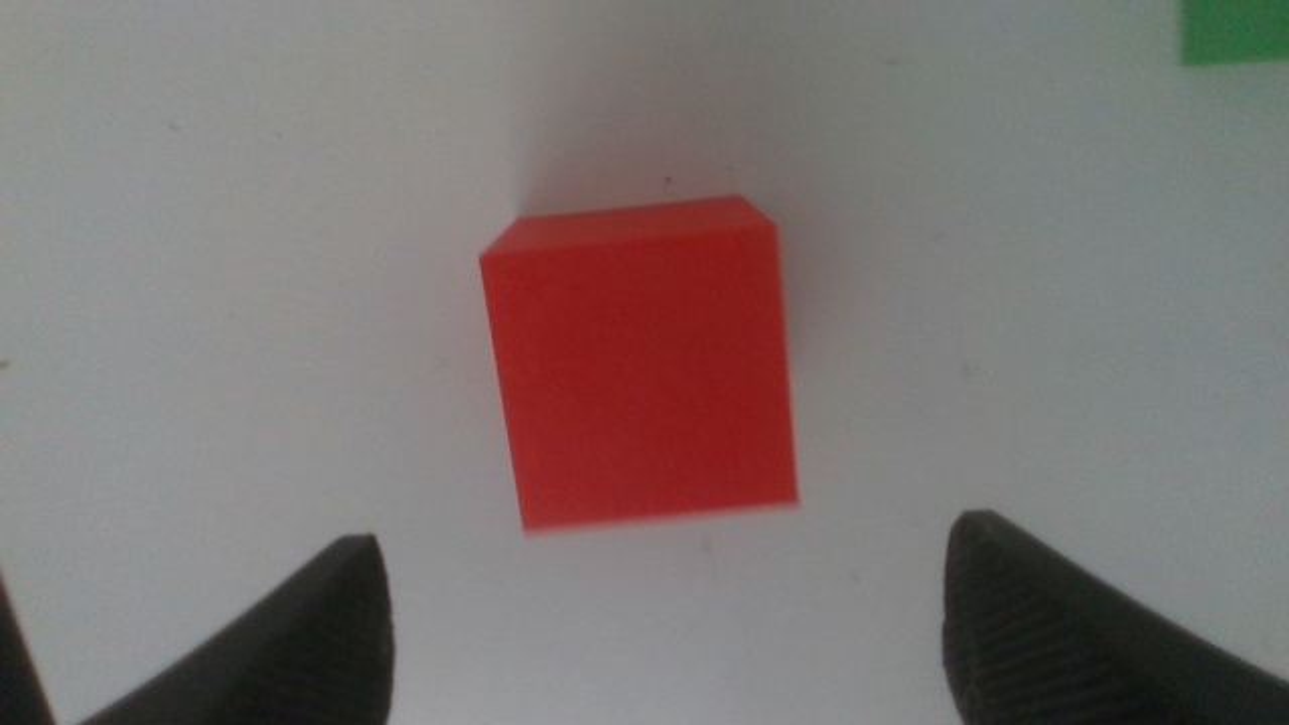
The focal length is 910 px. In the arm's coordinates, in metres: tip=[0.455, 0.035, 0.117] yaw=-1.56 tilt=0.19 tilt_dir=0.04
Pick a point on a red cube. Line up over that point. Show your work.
Red cube: at (643, 363)
Where the gripper would land: (677, 505)
Error right in the image ~ -0.004 m
Error up in the image ~ 0.024 m
Image right, in the arm's axes = (cos(yaw), sin(yaw)) = (cos(-1.56), sin(-1.56)) = (0.011, -1.000)
Image up, in the arm's axes = (-sin(yaw), cos(yaw)) = (1.000, 0.011)
Move = error right * image right + error up * image up = -0.004 * (0.011, -1.000) + 0.024 * (1.000, 0.011) = (0.024, 0.004) m
Goal = tip + move = (0.455, 0.035) + (0.024, 0.004) = (0.479, 0.039) m
Distance to move = sqrt(0.024**2 + 0.004**2) = 0.024 m
Lined up before the move (within 0.02 m)? 0.024 >= 0.02, so no
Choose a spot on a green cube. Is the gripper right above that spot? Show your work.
Green cube: at (1231, 31)
Where the gripper would land: (677, 505)
Error right in the image ~ 0.114 m
Error up in the image ~ 0.076 m
Image right, in the arm's axes = (cos(yaw), sin(yaw)) = (cos(-1.56), sin(-1.56)) = (0.011, -1.000)
Image up, in the arm's axes = (-sin(yaw), cos(yaw)) = (1.000, 0.011)
Move = error right * image right + error up * image up = 0.114 * (0.011, -1.000) + 0.076 * (1.000, 0.011) = (0.077, -0.113) m
Goal = tip + move = (0.455, 0.035) + (0.077, -0.113) = (0.532, -0.078) m
Distance to move = sqrt(0.077**2 + (-0.113)**2) = 0.137 m
Lined up (within 0.02 m)? 0.137 >= 0.02, so no
